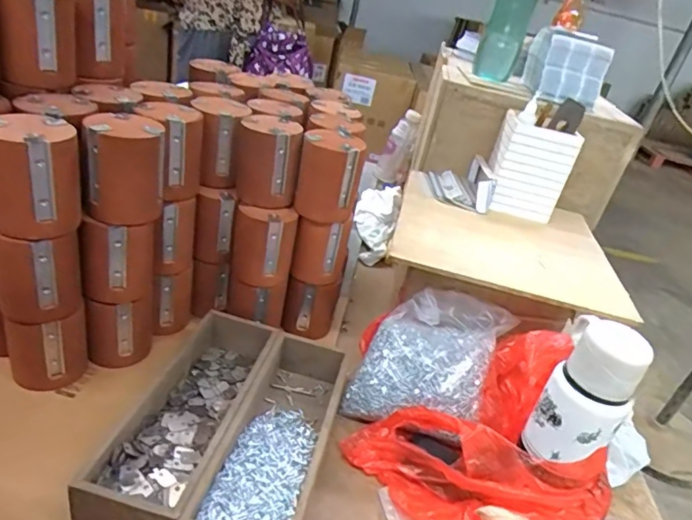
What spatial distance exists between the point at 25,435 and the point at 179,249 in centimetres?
25.4

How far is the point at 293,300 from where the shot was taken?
711 mm

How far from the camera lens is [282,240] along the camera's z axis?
2.062 feet

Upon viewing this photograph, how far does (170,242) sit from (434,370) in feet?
1.17

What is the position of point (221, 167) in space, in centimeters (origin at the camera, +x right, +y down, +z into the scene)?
(-15.6, -11.6, 63.2)

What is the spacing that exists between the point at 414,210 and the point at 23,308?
0.49m

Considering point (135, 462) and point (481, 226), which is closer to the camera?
point (135, 462)

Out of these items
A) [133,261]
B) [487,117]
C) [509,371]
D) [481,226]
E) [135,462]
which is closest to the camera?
[135,462]

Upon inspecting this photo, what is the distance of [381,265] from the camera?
959 mm

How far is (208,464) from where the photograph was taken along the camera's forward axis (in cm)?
46.2

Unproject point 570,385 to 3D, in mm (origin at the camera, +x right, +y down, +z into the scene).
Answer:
(216, 120, 485)

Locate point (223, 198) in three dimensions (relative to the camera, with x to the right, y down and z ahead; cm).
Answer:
(-15.4, -7.7, 63.4)

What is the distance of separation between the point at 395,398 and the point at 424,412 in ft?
0.16

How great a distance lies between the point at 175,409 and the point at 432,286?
1.127 ft

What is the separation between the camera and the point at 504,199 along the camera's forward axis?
0.78 m

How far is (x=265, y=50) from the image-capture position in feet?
4.63

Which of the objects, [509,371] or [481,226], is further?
[481,226]

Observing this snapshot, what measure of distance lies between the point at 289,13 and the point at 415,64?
1.20 meters

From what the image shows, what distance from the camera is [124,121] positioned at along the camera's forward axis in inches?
19.76

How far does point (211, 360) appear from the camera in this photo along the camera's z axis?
0.64 metres

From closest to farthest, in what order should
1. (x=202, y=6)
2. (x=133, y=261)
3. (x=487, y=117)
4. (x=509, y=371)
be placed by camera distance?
(x=133, y=261) → (x=509, y=371) → (x=487, y=117) → (x=202, y=6)

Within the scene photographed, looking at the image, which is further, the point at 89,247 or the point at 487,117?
the point at 487,117

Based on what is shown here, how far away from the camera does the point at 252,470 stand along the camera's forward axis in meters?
0.50
